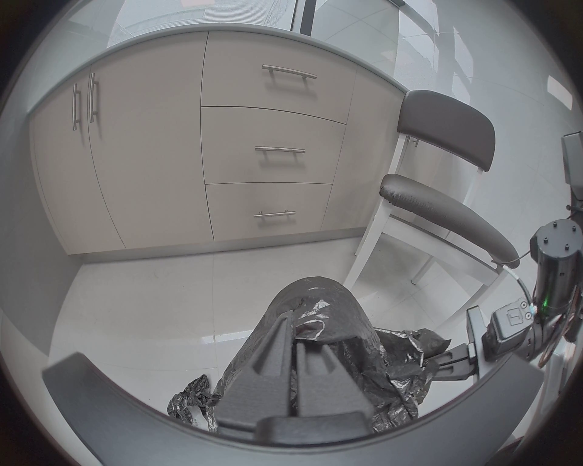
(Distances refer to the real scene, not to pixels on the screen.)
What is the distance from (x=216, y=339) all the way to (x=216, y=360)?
0.065 metres

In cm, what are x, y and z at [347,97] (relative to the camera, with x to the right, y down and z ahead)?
(18.1, -43.9, 39.1)

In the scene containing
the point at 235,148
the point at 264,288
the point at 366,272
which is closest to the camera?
the point at 235,148

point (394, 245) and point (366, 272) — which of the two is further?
point (394, 245)

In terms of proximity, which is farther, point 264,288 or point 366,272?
point 366,272

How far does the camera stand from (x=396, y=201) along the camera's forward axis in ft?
0.811

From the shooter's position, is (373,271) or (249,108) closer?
(249,108)

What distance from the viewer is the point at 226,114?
337mm

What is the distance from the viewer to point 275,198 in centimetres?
54.4

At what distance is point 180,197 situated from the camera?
1.389ft

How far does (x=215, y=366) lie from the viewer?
1.041 feet

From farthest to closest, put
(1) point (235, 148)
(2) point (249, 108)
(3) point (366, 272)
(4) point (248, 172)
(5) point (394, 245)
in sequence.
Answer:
(5) point (394, 245), (3) point (366, 272), (4) point (248, 172), (1) point (235, 148), (2) point (249, 108)

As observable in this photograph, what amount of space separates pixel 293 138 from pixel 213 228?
1.331 feet

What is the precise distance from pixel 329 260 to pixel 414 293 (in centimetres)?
45.5

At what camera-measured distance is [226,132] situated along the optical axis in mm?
367

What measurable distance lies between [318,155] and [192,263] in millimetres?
644

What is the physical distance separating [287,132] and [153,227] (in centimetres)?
54.6

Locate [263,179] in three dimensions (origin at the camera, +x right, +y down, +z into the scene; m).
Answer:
(-0.089, -0.174, 0.489)

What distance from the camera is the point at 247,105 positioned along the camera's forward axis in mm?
339

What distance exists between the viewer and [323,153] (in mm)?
495

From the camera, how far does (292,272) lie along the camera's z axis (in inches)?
25.06

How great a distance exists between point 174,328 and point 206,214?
1.266 ft

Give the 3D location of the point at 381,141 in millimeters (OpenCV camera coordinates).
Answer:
(365, -373, 529)
